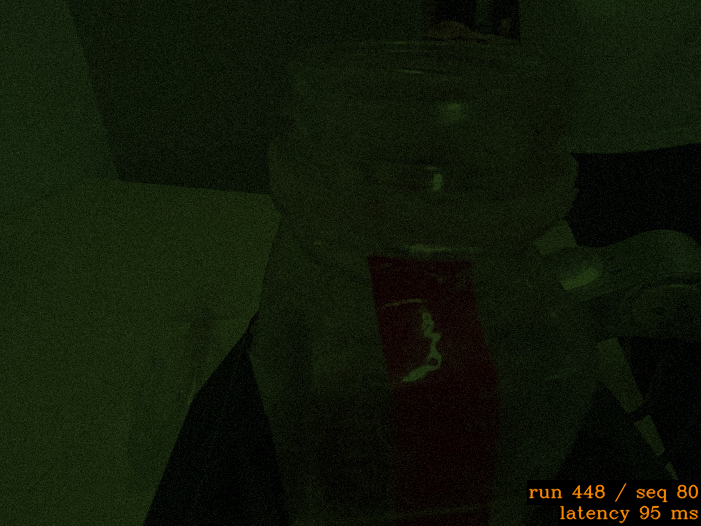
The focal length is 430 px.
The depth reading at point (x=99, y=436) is 11.9 in.
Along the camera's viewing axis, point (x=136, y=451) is 10.2 in out.
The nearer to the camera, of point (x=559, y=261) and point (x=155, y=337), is point (x=559, y=261).
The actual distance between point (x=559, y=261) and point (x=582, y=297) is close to 1.3 in.
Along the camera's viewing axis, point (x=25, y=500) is 10.4 in out.
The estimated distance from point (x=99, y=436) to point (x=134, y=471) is 1.8 in.
